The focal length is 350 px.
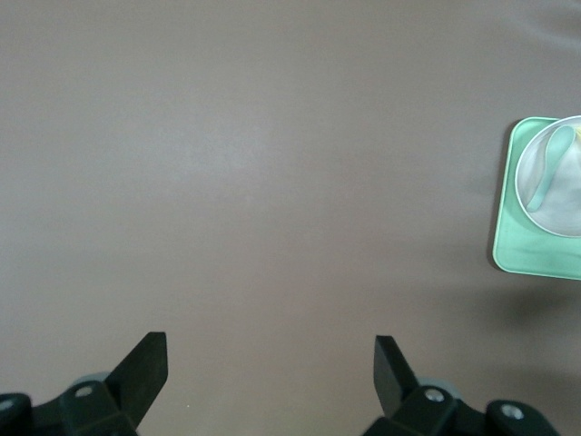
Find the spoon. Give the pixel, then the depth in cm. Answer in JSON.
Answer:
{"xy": [551, 173], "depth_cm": 58.8}

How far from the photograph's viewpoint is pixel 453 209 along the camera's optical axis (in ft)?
2.03

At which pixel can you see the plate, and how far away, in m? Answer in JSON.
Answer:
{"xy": [567, 195], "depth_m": 0.585}

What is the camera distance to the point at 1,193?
2.287 feet

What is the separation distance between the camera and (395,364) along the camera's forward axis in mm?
124

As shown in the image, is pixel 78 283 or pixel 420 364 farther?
pixel 78 283

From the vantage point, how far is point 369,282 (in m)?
0.64

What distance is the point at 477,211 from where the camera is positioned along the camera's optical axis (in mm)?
615

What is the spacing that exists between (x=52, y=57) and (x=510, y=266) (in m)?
0.93

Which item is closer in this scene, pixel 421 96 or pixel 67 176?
pixel 421 96

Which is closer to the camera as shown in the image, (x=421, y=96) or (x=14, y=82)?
(x=421, y=96)

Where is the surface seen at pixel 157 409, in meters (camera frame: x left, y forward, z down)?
(0.273, 0.702, 0.377)

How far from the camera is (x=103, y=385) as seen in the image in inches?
4.31

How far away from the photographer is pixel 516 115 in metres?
0.60

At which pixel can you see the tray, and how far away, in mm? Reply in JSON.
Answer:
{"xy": [507, 245], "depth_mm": 609}

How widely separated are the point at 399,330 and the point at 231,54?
23.16 inches

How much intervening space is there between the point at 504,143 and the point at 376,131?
8.65 inches

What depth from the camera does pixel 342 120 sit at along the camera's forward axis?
62.5cm

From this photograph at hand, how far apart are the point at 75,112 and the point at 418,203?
2.187 ft

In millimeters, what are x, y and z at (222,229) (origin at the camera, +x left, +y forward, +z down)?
(132, 660, 14)
